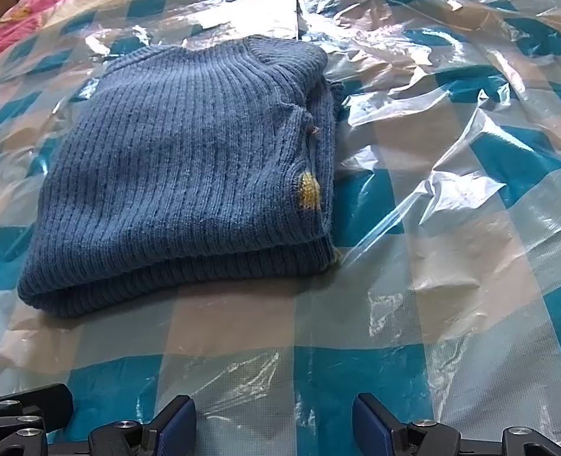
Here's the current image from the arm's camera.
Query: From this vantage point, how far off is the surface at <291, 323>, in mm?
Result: 183 millimetres
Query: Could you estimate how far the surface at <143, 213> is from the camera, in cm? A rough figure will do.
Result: 20 centimetres
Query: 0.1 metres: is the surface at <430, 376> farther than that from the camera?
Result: yes
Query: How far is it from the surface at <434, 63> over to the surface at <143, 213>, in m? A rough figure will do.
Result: 0.26 metres
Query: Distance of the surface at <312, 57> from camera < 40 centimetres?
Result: yes
